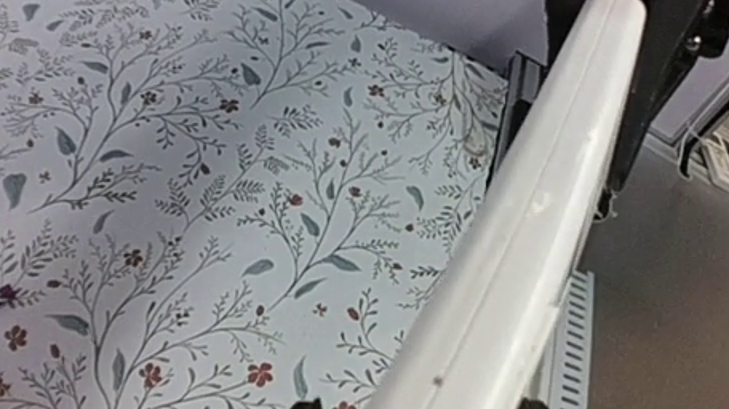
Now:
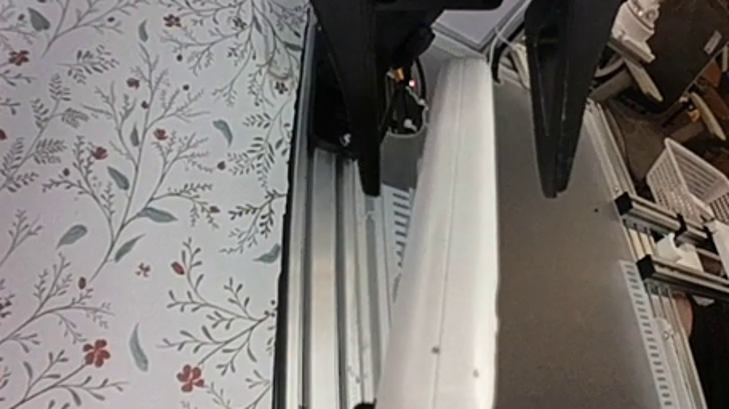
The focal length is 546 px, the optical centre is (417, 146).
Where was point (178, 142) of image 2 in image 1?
[371, 201]
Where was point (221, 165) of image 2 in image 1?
[409, 227]
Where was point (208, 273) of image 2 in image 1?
[381, 323]
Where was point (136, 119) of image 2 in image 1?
[334, 175]
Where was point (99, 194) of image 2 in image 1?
[290, 236]
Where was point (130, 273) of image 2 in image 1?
[307, 311]
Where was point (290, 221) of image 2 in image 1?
hidden
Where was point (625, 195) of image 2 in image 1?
out of view
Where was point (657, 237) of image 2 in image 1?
out of view
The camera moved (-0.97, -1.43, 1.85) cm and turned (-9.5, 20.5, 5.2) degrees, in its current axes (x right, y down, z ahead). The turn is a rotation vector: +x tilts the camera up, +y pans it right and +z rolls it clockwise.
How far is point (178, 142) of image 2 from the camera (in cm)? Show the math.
In image 1: (371, 201)
Lens distortion: too large to triangulate
Estimated depth ≈ 41.6 cm
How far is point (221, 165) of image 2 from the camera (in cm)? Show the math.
In image 1: (409, 227)
Lens distortion: too large to triangulate
Estimated depth ≈ 42.8 cm
